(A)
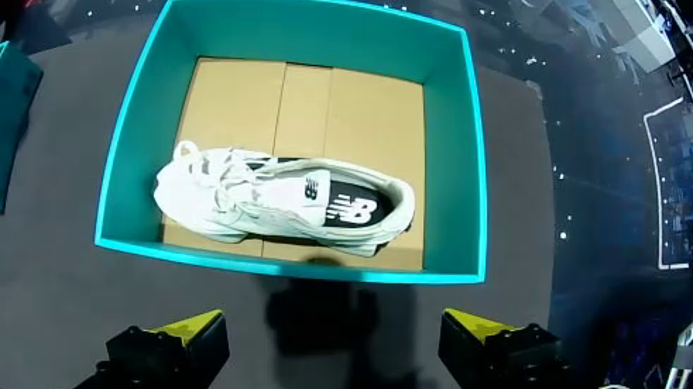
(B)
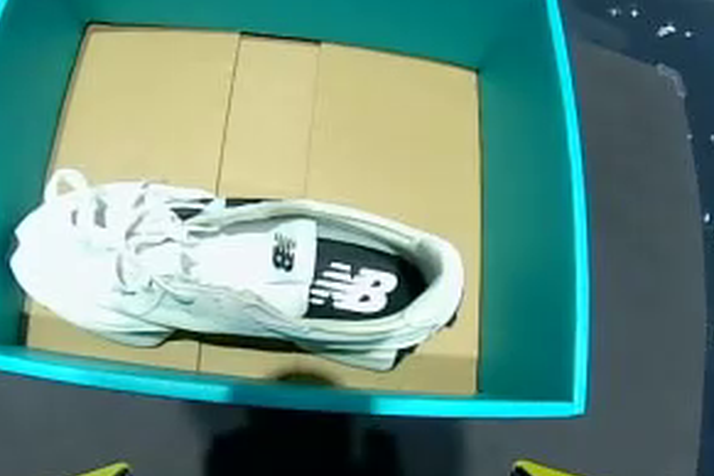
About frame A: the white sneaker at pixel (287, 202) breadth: 7.8 cm
